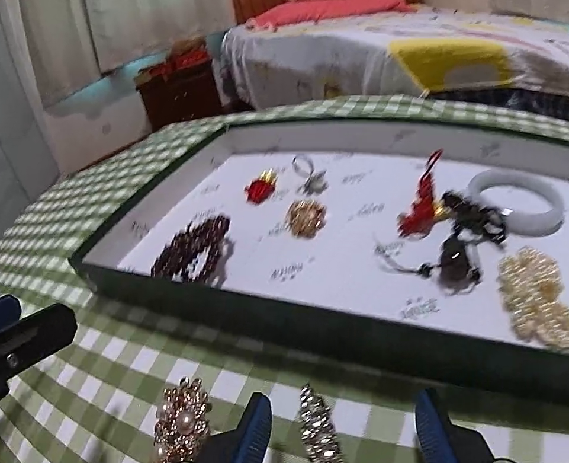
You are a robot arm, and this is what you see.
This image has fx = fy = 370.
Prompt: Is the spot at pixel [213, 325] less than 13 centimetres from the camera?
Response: No.

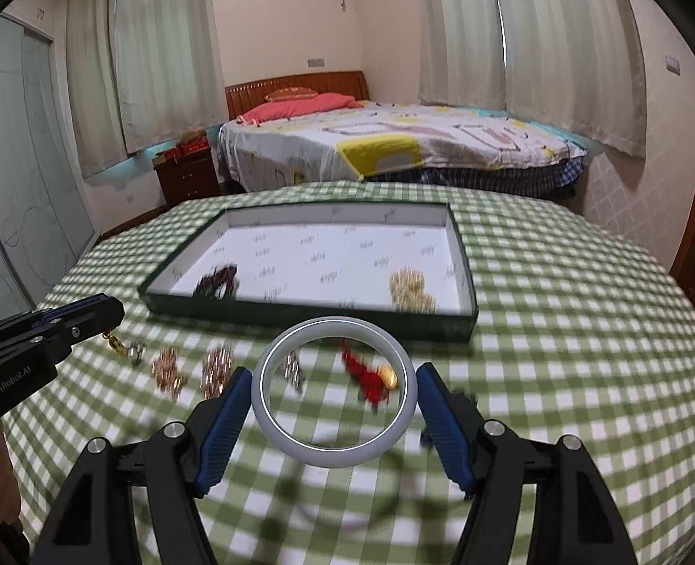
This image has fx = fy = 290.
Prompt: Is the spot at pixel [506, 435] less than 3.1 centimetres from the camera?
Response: No.

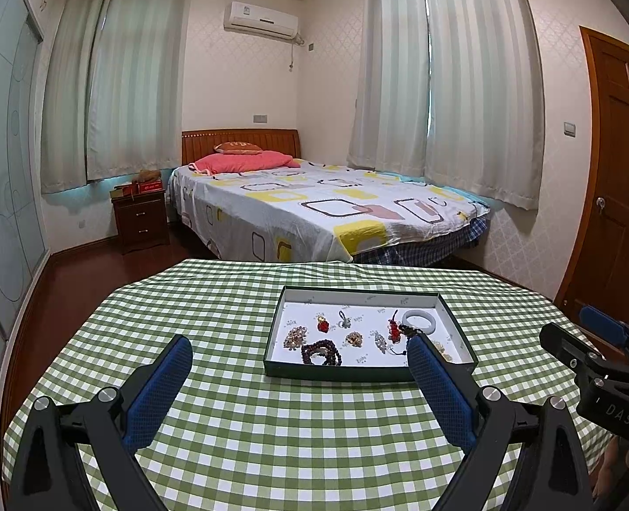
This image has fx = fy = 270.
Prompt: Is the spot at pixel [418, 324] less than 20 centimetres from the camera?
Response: No.

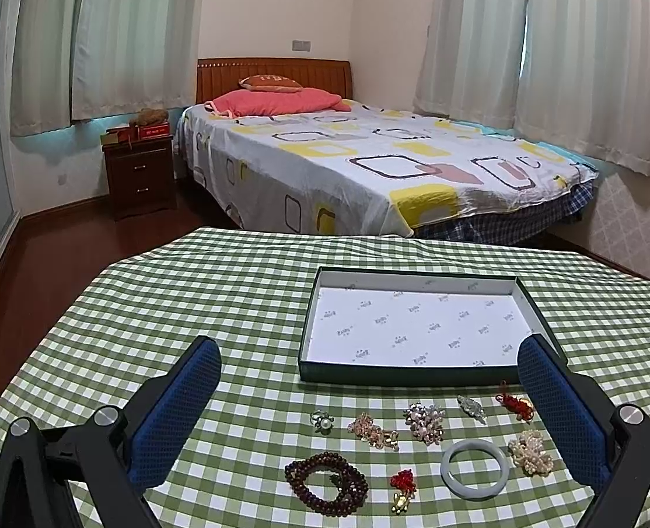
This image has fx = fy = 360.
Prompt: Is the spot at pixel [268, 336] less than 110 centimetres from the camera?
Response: Yes.

